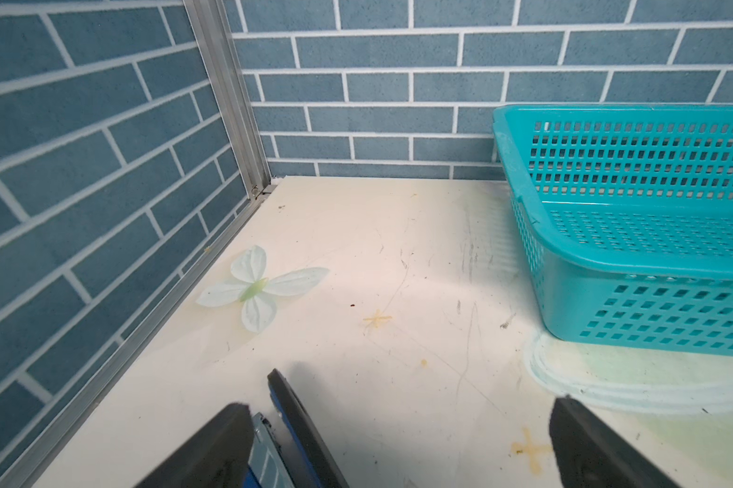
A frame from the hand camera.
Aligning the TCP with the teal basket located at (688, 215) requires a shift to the right.
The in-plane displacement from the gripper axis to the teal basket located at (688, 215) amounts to 335 millimetres to the right and 66 millimetres down.
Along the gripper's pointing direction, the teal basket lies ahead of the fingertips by 270 millimetres.
